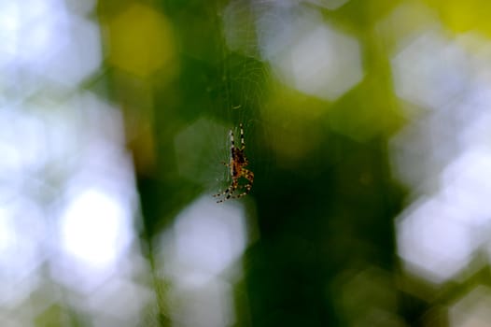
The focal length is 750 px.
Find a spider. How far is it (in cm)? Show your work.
Pixel: (237, 171)
Edge pixels: (234, 198), (241, 123)
Span in pixels = √((241 - 234)² + (198 - 123)²) = 75 px
Real span ≈ 3.0 cm
Distance from the camera = focal length · real span / span in pixels = 750 · 3.0 / 75 = 30.0 cm
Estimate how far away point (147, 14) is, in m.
0.258
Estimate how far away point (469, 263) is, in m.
0.249
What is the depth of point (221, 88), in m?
0.248
